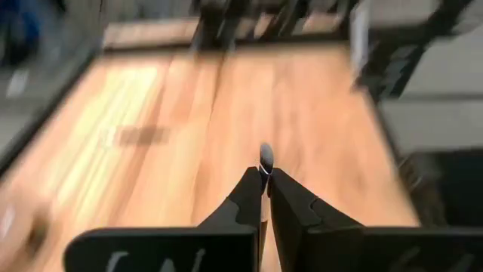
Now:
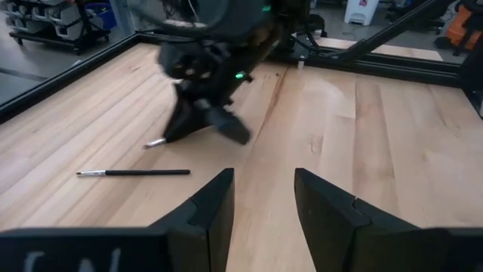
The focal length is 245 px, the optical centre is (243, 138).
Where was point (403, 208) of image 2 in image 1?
[302, 137]
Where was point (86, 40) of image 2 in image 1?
[14, 52]
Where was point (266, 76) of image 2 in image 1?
[207, 68]
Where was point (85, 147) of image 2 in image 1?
[94, 155]
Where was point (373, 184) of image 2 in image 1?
[286, 128]
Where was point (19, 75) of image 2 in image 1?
out of view
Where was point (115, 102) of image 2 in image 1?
[100, 117]
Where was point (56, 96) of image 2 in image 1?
[49, 124]
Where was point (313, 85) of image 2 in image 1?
[243, 67]
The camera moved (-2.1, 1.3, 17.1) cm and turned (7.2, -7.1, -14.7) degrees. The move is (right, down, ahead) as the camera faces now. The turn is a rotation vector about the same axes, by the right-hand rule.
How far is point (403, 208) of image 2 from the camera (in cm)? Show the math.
Same point in image 1: (302, 137)
Lens distortion: small
With the camera's turn undone = (302, 137) rotated by (-7.2, 7.1, 14.7) degrees = (330, 188)
Parallax in x = 330 - 403 = -73 px
Pixels from centre = 330 - 243 = 87 px
Depth = (focal length · move right - pixels from centre · move ahead) / parallax = (245 · (-2.1) - 87 · 17.1) / (-73) = (-514.5 - 1487.7) / (-73) = -2002.2 / (-73) = 27.4 cm
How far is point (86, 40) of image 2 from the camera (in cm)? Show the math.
Same point in image 1: (14, 52)
Lens distortion: small
With the camera's turn undone = (14, 52) rotated by (-7.2, 7.1, 14.7) degrees = (94, 47)
Parallax in x = 94 - 86 = 8 px, too small to triangulate
Depth by eye ≈ 253.1 cm
